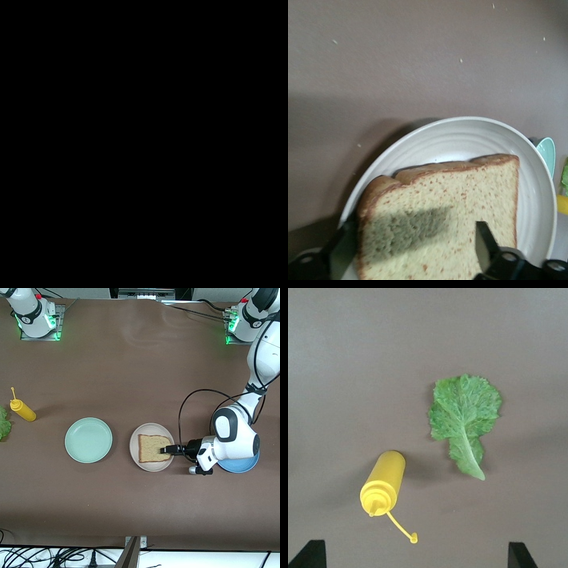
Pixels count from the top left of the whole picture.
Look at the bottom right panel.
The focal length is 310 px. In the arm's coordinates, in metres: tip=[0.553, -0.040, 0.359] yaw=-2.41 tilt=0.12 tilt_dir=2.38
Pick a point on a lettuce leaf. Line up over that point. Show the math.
Lettuce leaf: at (463, 418)
Going straight down, the gripper lands at: (429, 420)
Error right in the image ≈ 0.055 m
Error up in the image ≈ 0.009 m
Image right, in the arm's axes = (cos(yaw), sin(yaw)) = (cos(-2.41), sin(-2.41)) = (-0.744, -0.668)
Image up, in the arm's axes = (-sin(yaw), cos(yaw)) = (0.668, -0.744)
Move = error right × image right + error up × image up = 0.055 × (-0.744, -0.668) + 0.009 × (0.668, -0.744) = (-0.035, -0.043) m
Target = tip + move = (0.553, -0.040) + (-0.035, -0.043) = (0.518, -0.083) m
Length of the move = √((-0.035)² + (-0.043)²) = 0.055 m
Lined up to begin with (within 0.02 m)? 0.055 ≥ 0.02, so no
